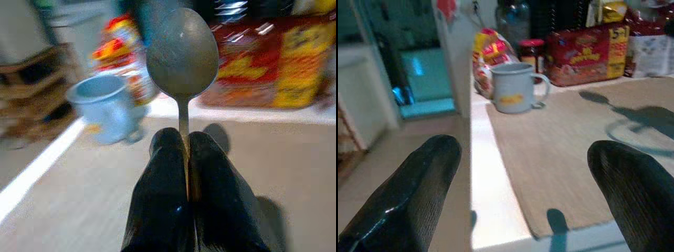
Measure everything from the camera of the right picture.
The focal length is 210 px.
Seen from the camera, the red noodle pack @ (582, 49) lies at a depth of 0.471 m.
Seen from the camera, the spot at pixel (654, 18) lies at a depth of 0.461 m.
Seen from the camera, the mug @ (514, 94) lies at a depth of 0.377 m.
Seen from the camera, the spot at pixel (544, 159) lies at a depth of 0.265 m.
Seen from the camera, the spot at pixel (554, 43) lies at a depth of 0.477 m.
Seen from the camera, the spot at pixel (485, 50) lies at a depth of 0.447 m.
